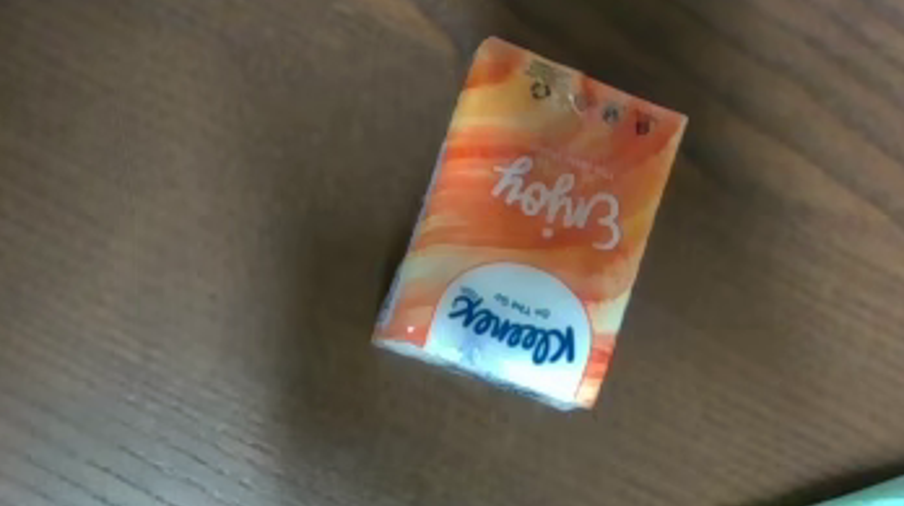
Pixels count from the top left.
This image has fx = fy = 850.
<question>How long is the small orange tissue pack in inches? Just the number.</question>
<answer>2.9</answer>
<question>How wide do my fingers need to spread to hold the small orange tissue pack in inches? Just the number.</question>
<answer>2.0</answer>
